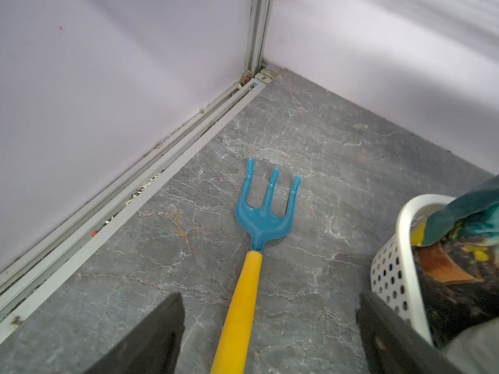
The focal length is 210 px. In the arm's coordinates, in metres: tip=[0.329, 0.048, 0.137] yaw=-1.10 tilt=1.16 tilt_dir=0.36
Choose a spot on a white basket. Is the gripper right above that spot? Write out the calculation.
White basket: at (394, 278)
Going straight down, the gripper lands at: (238, 331)
Gap right in the picture ≈ 0.134 m
Gap up in the picture ≈ 0.038 m
Picture right, in the arm's axes = (cos(yaw), sin(yaw)) = (cos(-1.10), sin(-1.10)) = (0.454, -0.891)
Picture up, in the arm's axes = (-sin(yaw), cos(yaw)) = (0.891, 0.454)
Move = gap right × picture right + gap up × picture up = 0.134 × (0.454, -0.891) + 0.038 × (0.891, 0.454) = (0.095, -0.102) m
New position = tip + move = (0.329, 0.048) + (0.095, -0.102) = (0.424, -0.054) m
Distance to move = √(0.095² + (-0.102)²) = 0.139 m
Lined up (within 0.02 m)? 0.139 ≥ 0.02, so no
